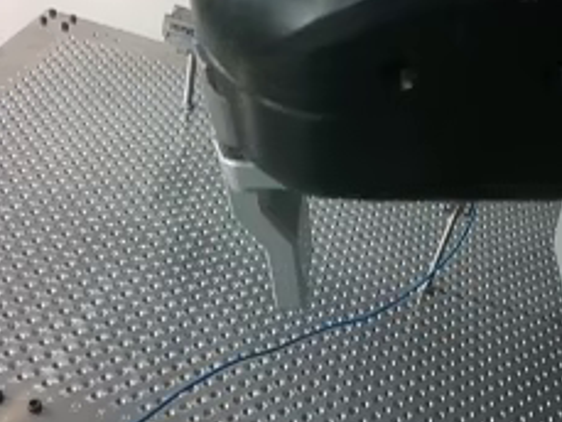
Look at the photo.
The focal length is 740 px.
how much farther is the surface at (141, 204) compared to the surface at (126, 329)
Round it.
Answer: 15 cm
How far do you reckon the surface at (141, 204) is from the surface at (126, 329)? Round it.
Answer: 19 cm
What's the distance to the surface at (420, 261) from the camera position? Round it.
Answer: 84 cm
depth check: the surface at (50, 177) vs the surface at (511, 415), which is farther
Answer: The surface at (50, 177)
